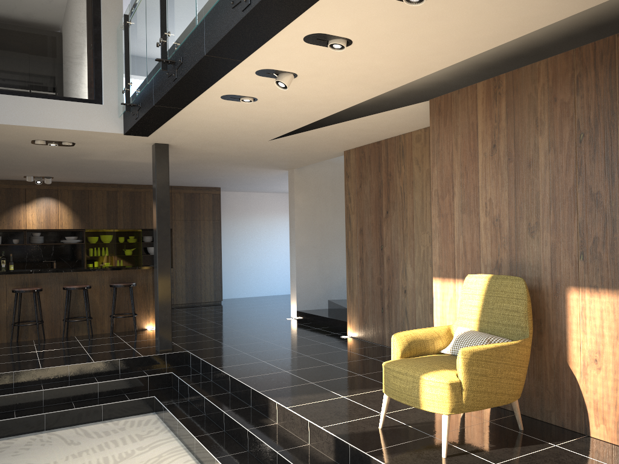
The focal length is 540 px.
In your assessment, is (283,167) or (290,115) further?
(283,167)

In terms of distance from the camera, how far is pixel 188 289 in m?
12.0

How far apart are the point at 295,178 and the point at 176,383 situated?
4.50 m

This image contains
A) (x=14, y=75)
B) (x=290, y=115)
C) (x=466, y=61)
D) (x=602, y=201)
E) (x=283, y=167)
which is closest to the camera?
(x=602, y=201)

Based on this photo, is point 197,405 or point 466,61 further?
point 197,405

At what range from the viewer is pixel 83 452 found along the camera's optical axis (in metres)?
4.99

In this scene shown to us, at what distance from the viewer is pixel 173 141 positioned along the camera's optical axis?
680cm

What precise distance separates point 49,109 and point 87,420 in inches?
135

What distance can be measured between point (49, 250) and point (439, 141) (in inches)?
370

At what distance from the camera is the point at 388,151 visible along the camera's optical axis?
6882 mm

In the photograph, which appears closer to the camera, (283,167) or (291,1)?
(291,1)

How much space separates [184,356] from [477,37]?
518 centimetres

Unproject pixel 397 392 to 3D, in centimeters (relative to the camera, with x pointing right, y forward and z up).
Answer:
(61, 369, -106)

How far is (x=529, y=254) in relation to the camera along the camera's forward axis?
13.4 ft

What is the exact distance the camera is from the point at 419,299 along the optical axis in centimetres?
641

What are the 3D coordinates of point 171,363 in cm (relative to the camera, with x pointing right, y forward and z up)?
(-176, 681, -158)

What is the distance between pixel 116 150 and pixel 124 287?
2.11 metres

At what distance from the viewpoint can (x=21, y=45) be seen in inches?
1024

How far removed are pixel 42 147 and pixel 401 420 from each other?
575 cm

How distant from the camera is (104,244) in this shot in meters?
11.6

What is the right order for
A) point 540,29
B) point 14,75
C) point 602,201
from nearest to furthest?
point 602,201 < point 540,29 < point 14,75

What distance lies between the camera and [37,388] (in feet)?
19.4

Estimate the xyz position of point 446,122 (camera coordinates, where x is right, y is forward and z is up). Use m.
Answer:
(1.24, 4.84, 1.06)
